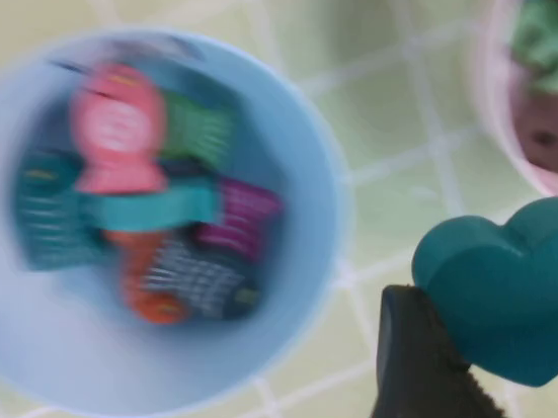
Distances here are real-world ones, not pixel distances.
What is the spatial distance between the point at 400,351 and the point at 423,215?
160mm

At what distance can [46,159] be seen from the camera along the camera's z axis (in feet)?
0.681

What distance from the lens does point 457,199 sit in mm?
242

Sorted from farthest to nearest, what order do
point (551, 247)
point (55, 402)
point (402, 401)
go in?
point (55, 402), point (551, 247), point (402, 401)

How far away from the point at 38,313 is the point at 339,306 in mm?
111

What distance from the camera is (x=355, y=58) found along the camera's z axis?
0.739ft

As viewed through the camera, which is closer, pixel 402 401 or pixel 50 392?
pixel 402 401

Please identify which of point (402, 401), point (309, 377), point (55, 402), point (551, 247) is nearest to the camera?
point (402, 401)

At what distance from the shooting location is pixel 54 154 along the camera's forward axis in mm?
208

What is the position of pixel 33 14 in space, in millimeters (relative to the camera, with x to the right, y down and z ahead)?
(-83, -66, 212)

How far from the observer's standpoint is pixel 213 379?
20.9 cm

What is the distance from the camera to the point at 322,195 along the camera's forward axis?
0.195 m

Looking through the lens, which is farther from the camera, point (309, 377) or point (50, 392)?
point (309, 377)

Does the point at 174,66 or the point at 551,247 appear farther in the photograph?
the point at 174,66

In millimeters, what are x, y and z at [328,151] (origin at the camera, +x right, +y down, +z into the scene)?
(15, -17, 183)

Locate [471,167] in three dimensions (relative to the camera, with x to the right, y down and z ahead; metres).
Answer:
(0.075, -0.016, 0.239)

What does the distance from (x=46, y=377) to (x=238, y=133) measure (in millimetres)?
103

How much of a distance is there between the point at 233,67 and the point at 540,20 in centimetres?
10.9

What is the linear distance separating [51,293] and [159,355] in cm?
4.4

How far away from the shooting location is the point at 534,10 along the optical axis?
0.695ft

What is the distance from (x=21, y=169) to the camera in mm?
208

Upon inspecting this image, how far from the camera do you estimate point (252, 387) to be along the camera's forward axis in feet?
0.825

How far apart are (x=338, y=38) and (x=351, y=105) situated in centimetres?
2.5
